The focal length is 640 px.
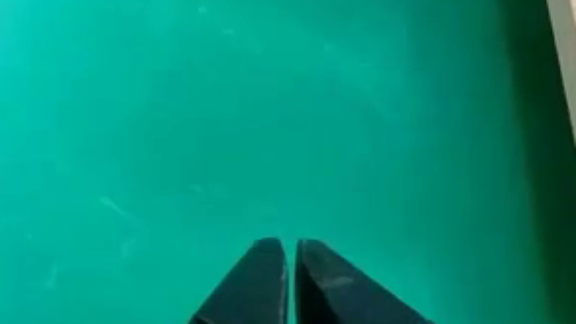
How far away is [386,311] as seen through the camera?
0.079 metres

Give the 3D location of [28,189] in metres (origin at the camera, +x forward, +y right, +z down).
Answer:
(0.187, -0.078, 0.008)

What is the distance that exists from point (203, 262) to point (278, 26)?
10.7cm

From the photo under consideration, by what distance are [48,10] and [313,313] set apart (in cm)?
17.0

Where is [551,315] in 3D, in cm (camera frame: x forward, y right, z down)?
(26.4, 10.5, 6.2)

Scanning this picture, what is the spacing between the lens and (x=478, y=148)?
28.5 centimetres

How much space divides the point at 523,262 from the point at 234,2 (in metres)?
0.158

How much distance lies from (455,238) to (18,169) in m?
0.164

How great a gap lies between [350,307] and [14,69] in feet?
0.529

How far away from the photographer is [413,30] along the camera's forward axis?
0.299 metres

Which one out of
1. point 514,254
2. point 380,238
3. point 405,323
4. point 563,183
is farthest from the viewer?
point 563,183

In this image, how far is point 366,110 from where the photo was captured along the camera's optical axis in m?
0.264

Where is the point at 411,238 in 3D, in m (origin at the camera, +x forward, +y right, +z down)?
(0.247, 0.046, 0.029)

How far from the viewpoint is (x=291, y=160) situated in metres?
0.236

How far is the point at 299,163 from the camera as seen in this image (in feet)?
0.778

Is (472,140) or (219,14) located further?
(472,140)

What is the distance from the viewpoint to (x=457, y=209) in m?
0.264

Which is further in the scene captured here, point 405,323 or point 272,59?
point 272,59

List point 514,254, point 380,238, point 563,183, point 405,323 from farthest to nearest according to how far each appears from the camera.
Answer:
point 563,183, point 514,254, point 380,238, point 405,323

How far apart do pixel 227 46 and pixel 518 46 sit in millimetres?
164

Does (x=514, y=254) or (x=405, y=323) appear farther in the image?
(x=514, y=254)

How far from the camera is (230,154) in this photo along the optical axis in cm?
22.5

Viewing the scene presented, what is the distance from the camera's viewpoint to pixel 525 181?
0.290 metres
